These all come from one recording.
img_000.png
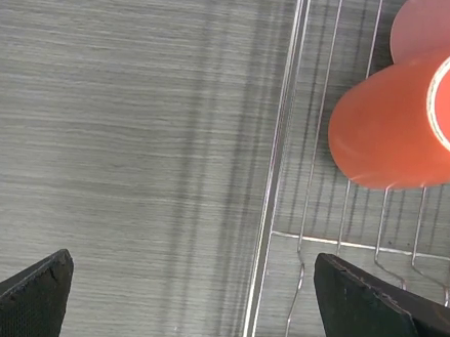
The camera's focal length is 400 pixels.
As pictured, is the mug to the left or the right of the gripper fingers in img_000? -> right
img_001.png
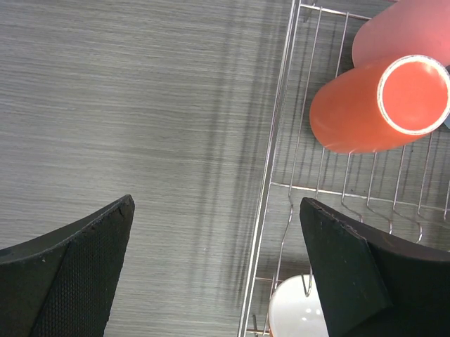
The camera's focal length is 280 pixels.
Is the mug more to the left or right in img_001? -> right
